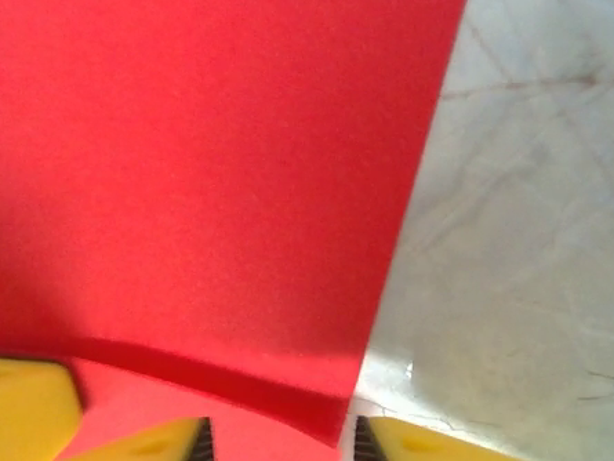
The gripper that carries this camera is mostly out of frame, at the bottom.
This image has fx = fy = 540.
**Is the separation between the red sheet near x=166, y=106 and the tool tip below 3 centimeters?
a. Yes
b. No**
b

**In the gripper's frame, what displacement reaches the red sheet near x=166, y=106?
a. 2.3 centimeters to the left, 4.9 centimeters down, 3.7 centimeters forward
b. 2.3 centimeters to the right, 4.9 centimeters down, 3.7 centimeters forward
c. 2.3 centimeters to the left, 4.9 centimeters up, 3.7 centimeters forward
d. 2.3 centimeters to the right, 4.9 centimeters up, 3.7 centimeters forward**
c

